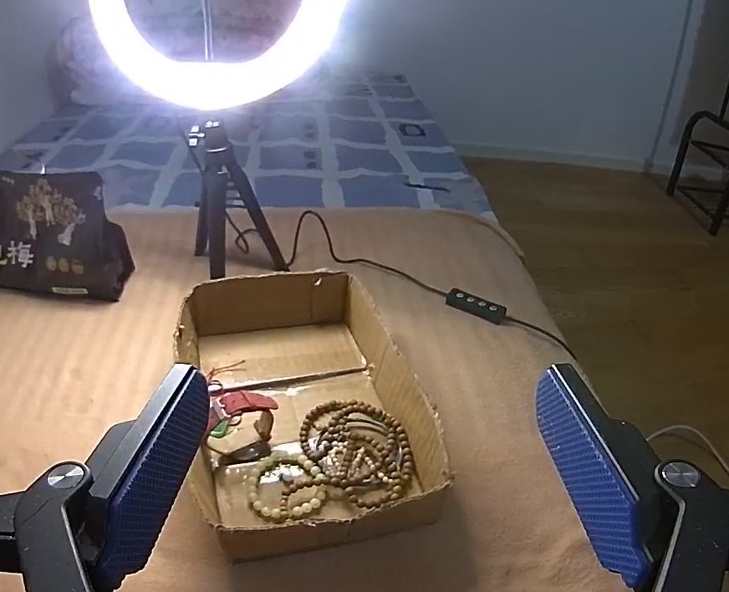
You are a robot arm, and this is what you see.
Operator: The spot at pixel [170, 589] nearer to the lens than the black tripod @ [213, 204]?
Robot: yes
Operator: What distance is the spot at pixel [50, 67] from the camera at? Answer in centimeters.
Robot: It's 103.5 centimeters away.
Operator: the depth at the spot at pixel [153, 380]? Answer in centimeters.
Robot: 45.1 centimeters from the camera.
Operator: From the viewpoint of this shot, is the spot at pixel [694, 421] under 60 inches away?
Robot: yes
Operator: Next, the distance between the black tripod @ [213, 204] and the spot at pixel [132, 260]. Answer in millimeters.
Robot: approx 150 millimeters
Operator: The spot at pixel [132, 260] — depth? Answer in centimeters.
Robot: Estimated at 57.4 centimeters.
